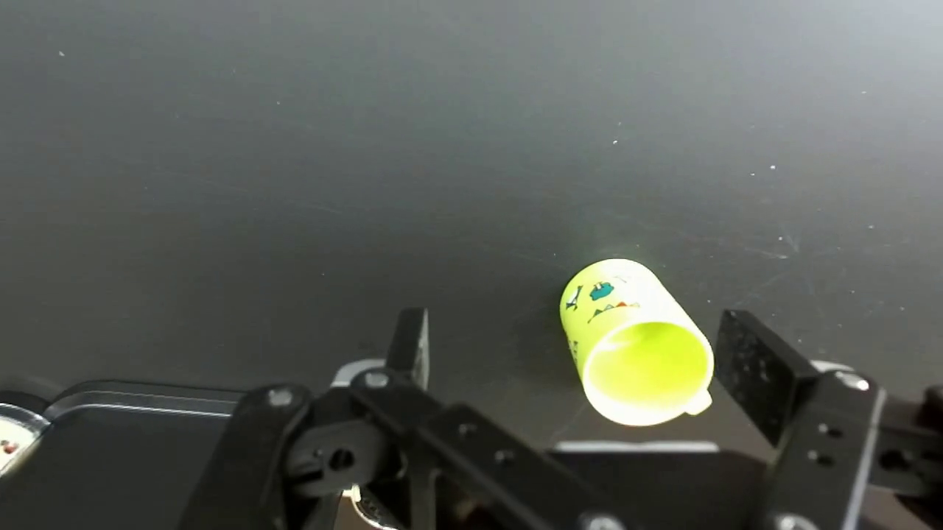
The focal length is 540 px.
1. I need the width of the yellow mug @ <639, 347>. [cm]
8.1 centimetres
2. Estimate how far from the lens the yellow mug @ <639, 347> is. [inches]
17.1 inches
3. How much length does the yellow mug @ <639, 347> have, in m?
0.124 metres
